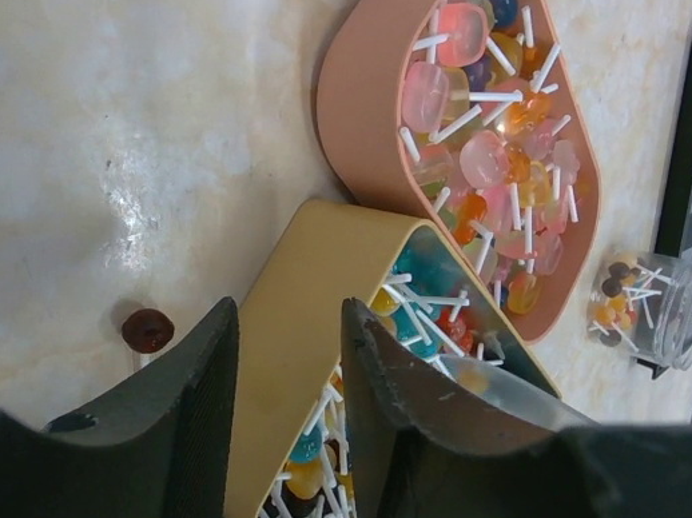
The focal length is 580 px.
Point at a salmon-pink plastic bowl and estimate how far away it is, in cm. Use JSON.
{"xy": [369, 52], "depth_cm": 18.7}
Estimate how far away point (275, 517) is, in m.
0.193
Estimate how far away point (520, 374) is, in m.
0.283
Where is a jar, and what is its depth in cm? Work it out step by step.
Position in the image: (652, 289)
Opposite edges: (637, 358), (663, 255)
Span in pixels = √((663 - 637)² + (358 - 255)²) = 106 px
Physical span ≈ 8.6 cm
Distance = focal length × physical span / span in pixels = 580 × 8.6 / 106 = 47.1 cm
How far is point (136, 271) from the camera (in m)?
0.179
